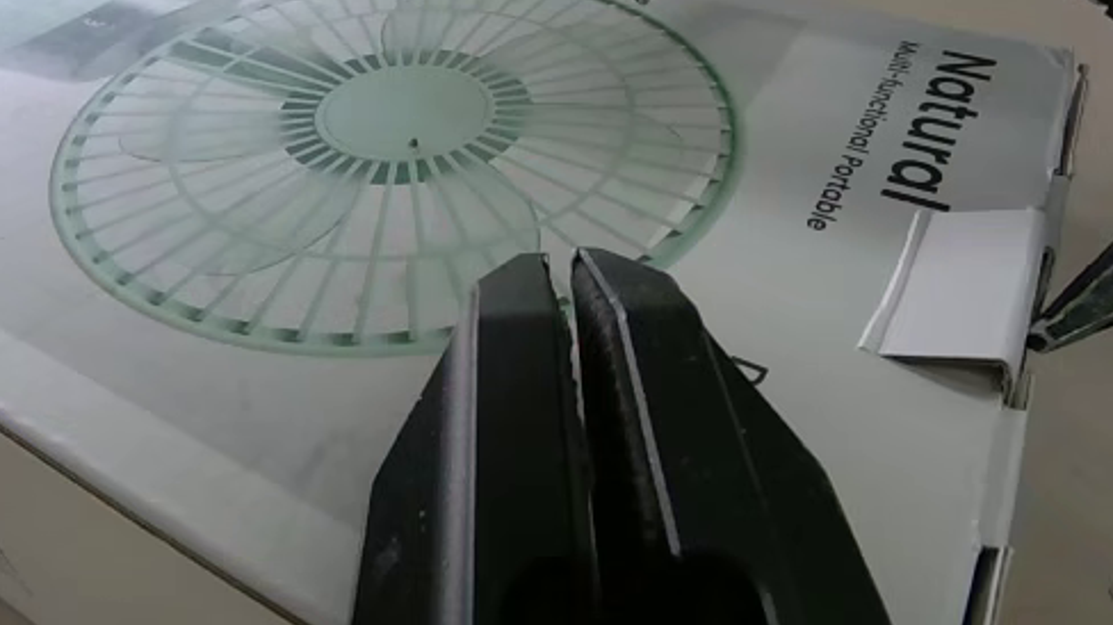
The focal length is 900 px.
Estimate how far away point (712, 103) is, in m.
0.149
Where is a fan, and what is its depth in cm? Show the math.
Pixel: (299, 181)
Edge pixels: (55, 164), (730, 164)
Apparent span = 730 − 55 = 675 px
Actual span ≈ 10.4 cm
Distance = focal length × actual span ÷ apparent span = 900 × 10.4 ÷ 675 = 13.9 cm
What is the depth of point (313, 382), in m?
0.102
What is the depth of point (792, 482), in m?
0.066
